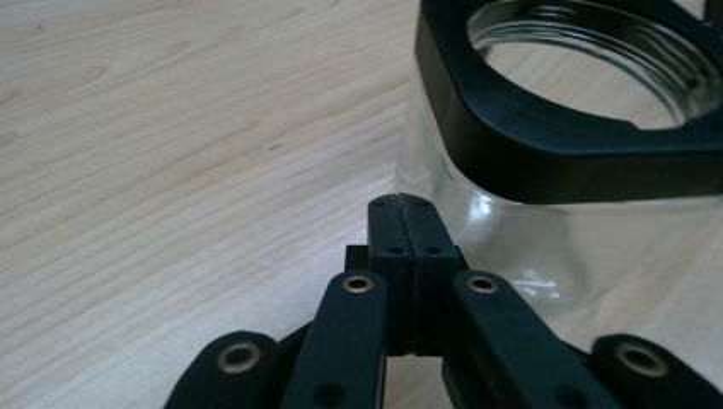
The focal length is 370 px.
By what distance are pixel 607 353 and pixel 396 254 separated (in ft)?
0.137

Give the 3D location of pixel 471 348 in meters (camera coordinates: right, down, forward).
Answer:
(0.019, 0.025, 0.064)

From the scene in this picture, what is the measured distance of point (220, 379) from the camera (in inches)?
2.06

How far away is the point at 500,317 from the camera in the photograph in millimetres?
63

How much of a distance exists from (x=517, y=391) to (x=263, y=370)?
36 millimetres

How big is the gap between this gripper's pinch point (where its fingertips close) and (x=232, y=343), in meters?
0.064

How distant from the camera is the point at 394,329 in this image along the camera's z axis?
0.275 feet

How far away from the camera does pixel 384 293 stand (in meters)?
0.071

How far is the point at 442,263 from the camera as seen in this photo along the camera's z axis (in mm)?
81

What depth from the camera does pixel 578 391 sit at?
0.048 m

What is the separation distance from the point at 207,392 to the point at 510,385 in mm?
41

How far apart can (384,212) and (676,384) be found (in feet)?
0.247

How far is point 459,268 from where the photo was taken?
3.30 inches

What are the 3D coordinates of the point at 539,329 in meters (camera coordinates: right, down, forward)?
(0.029, 0.020, 0.060)

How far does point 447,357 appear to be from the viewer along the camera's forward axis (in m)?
0.077

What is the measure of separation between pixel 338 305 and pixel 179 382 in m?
0.027

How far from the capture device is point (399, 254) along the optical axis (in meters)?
0.083

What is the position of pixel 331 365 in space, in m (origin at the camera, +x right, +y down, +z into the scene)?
(-0.004, 0.023, 0.053)
